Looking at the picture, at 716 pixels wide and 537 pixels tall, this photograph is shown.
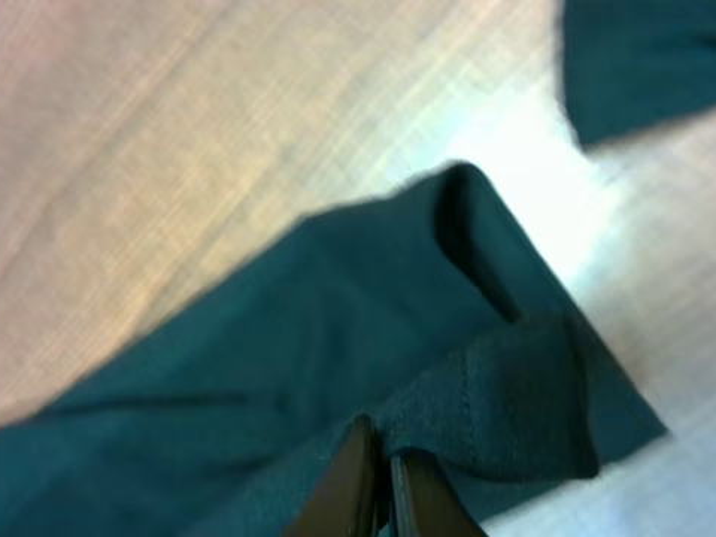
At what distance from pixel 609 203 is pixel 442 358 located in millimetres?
92

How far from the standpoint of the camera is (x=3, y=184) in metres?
0.33

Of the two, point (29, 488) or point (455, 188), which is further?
point (29, 488)

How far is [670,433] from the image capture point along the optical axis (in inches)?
6.78

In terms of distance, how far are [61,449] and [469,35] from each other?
1.037 ft

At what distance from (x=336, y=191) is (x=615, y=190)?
0.396 ft

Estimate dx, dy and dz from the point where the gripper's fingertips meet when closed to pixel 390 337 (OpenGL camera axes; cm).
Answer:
(1.0, 0.3, -12.2)

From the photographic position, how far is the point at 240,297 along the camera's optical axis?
24.9 centimetres

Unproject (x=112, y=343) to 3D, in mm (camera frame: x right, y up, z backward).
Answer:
(-141, -44, -286)

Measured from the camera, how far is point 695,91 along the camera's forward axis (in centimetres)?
16.7

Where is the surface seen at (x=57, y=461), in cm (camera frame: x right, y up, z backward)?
(-17.7, -11.4, -29.3)

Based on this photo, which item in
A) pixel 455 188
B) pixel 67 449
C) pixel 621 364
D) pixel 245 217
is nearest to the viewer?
pixel 621 364

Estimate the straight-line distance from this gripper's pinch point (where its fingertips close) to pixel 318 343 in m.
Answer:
0.14

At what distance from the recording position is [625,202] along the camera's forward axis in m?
0.18

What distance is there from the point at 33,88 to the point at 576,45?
328 mm

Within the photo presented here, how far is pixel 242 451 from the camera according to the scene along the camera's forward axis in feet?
0.81

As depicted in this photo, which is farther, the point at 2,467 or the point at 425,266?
the point at 2,467

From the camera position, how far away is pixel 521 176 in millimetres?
197

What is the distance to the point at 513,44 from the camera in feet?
0.66

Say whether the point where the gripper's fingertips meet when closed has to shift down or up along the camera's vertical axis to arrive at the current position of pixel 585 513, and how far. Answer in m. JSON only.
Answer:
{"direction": "down", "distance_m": 0.061}

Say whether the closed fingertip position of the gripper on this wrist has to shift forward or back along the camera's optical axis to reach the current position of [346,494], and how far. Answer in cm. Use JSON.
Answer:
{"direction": "back", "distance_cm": 3.2}

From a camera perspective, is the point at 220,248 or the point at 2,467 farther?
the point at 2,467

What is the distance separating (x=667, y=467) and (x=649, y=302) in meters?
0.06

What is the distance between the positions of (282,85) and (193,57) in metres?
0.06

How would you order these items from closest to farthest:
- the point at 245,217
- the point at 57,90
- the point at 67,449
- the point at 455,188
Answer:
1. the point at 455,188
2. the point at 245,217
3. the point at 67,449
4. the point at 57,90

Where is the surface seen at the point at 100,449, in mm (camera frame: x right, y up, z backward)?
(-145, -102, -280)

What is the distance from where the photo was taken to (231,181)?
0.26 meters
